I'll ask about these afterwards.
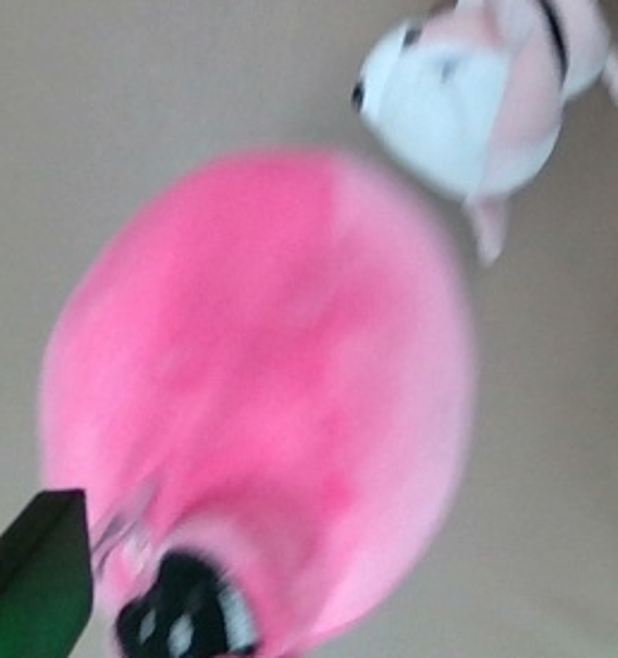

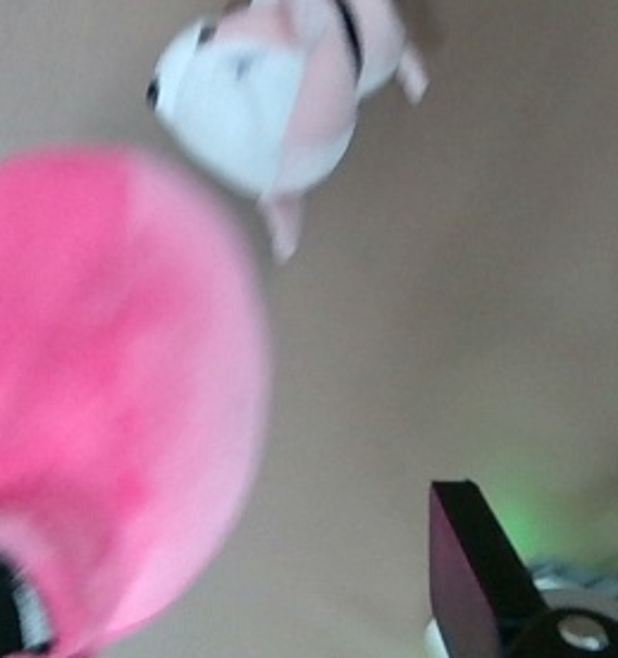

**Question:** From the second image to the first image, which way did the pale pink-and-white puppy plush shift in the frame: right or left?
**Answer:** right

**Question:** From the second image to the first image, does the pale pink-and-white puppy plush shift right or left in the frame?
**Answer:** right

